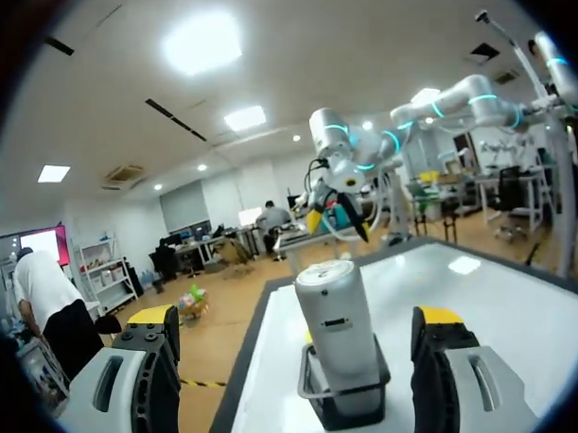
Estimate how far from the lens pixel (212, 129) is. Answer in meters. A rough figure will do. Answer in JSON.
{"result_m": 3.02}
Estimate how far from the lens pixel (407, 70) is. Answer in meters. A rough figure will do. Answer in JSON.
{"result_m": 2.00}
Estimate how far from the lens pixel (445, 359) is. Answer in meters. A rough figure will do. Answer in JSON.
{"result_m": 0.04}
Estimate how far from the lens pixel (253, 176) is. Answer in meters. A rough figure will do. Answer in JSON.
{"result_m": 4.87}
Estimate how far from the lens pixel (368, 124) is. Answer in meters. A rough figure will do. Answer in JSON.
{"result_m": 4.12}
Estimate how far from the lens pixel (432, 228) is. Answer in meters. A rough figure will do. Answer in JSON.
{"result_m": 2.88}
